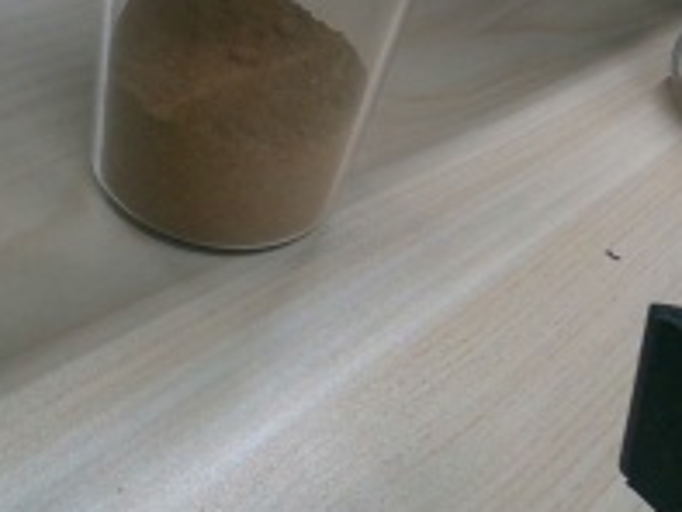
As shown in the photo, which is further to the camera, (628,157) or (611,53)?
(611,53)

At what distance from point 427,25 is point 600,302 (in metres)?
0.133

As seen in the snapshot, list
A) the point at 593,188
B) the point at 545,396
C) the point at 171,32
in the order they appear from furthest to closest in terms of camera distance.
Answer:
the point at 593,188
the point at 545,396
the point at 171,32

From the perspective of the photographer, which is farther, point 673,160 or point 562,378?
point 673,160

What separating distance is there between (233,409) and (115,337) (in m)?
0.029

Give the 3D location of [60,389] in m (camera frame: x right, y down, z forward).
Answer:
(-0.054, 0.026, 0.138)

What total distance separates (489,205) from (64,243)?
0.118m

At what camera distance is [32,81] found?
20.2cm

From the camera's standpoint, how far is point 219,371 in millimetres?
153

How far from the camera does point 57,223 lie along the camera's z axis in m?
0.168

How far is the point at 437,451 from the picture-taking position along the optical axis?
155 mm

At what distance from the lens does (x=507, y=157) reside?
0.790 ft

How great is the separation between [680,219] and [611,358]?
0.232 ft

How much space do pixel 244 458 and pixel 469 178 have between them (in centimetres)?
11.9

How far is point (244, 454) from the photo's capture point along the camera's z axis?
14.1 cm

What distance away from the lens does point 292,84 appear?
0.146m

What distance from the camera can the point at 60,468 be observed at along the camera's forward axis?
0.416 feet

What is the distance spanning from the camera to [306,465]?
0.143m

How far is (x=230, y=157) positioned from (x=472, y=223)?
0.083 metres

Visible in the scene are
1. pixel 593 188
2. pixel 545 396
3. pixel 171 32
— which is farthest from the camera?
pixel 593 188

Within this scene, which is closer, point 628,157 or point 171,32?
point 171,32

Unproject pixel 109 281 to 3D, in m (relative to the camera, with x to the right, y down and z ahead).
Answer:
(-0.051, 0.006, 0.160)

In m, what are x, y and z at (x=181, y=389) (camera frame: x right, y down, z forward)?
(-0.032, 0.027, 0.147)
